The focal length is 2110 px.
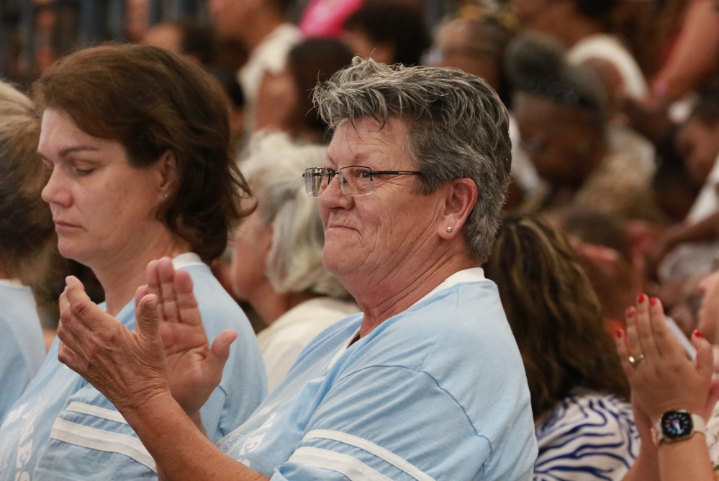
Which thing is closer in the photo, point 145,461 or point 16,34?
point 145,461

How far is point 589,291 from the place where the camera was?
6441 millimetres

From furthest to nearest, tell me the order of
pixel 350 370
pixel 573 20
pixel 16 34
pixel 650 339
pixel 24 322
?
pixel 16 34 > pixel 573 20 > pixel 24 322 > pixel 650 339 > pixel 350 370

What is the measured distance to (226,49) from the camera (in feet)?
48.2

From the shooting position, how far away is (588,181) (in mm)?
11141

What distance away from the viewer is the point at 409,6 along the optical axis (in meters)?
12.2

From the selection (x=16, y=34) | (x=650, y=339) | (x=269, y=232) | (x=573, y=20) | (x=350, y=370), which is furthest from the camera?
(x=16, y=34)

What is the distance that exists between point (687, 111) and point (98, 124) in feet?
23.4

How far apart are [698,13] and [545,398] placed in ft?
19.4

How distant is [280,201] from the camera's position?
720 centimetres

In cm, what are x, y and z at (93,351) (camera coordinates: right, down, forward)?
(-52, 22, 410)

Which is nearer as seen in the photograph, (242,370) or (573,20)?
(242,370)

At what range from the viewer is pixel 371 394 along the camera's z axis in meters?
3.90

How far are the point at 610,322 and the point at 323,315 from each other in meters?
1.42

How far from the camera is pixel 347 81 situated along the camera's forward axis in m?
4.52

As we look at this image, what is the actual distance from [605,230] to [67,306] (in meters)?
5.37

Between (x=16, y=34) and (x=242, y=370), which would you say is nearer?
(x=242, y=370)

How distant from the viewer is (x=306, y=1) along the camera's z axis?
53.5 ft

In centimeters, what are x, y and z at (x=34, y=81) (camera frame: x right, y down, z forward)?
(-88, -43, 573)

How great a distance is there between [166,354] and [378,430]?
874 mm

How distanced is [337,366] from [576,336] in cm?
222

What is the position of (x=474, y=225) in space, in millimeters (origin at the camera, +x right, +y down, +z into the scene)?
(240, -31, 4391)

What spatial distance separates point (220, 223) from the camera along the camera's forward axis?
5.64 metres
